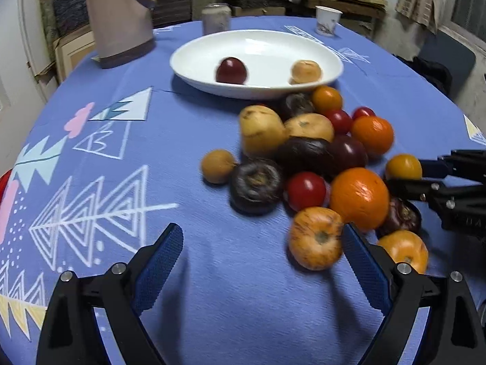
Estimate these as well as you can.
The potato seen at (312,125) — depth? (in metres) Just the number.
0.177

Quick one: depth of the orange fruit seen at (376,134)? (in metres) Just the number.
0.172

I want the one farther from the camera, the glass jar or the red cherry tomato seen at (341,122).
glass jar

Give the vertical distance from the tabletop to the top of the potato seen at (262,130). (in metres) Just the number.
0.042

